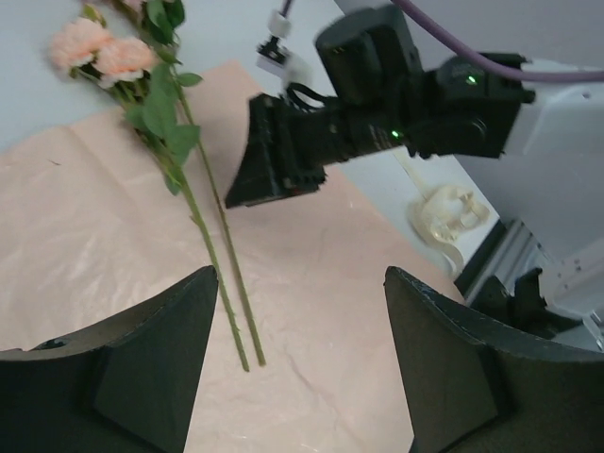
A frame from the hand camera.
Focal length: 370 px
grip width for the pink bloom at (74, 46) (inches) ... 1.7
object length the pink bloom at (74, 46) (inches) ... 2.6
